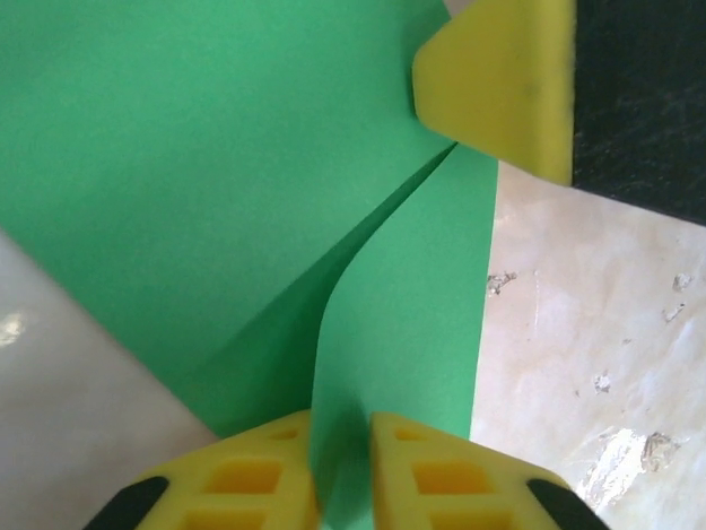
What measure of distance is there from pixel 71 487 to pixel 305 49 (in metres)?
0.090

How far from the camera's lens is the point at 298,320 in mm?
90

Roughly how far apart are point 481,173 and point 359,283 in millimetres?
41

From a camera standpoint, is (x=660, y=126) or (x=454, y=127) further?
(x=454, y=127)

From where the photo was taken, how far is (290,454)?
0.070 meters

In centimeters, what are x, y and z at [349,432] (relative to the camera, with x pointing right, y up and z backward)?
(-0.1, -3.4, -9.1)

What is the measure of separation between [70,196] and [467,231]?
8.1 cm

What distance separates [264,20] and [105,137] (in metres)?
0.035

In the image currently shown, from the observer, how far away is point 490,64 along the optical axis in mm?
64

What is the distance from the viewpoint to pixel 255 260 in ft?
0.277

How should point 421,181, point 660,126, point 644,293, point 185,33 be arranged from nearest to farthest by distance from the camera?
point 660,126, point 185,33, point 421,181, point 644,293

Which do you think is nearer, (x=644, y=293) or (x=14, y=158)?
(x=14, y=158)

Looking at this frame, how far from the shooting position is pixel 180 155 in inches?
3.04

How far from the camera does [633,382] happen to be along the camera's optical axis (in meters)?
0.141

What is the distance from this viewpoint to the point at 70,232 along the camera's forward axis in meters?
0.071

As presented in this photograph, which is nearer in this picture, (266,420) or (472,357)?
(266,420)

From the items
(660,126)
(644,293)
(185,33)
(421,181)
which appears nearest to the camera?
(660,126)

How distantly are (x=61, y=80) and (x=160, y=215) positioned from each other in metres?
0.025

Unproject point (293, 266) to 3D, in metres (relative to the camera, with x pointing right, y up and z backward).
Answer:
(-0.012, 0.000, -0.088)

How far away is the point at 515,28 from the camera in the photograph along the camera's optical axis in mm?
58

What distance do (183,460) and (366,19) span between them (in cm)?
8.8

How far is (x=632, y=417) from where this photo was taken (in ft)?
0.468

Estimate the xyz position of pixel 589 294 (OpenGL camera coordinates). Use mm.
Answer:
(68, -8, -129)
